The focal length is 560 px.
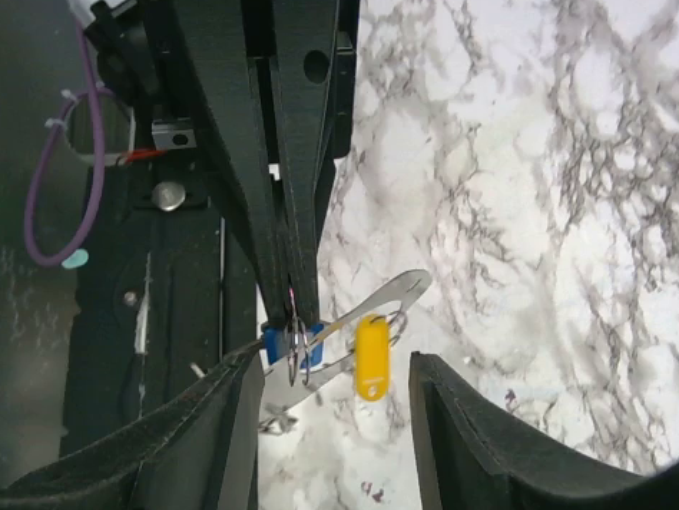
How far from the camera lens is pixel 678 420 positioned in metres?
0.447

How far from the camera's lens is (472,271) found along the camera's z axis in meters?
0.500

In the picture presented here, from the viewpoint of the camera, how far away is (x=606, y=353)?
47.0 centimetres

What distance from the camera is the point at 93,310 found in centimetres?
48.3

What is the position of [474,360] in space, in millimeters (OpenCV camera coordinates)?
(115, 89, 468)

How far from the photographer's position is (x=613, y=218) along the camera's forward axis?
52.3cm

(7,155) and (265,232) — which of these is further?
(7,155)

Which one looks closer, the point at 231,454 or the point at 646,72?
the point at 231,454

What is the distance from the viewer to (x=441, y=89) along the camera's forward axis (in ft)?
1.905

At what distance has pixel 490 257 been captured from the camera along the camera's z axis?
19.91 inches

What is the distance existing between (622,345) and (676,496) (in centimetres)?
50.1

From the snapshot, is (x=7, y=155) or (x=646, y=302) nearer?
(x=646, y=302)

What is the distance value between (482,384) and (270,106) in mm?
349

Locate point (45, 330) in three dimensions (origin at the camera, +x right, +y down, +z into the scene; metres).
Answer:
(-0.249, 0.064, 0.476)

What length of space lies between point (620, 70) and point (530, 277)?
0.266 m

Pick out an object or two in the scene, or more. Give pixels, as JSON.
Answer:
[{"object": "keys", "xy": [373, 354]}]

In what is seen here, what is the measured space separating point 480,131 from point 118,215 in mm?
354

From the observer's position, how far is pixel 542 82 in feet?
1.920
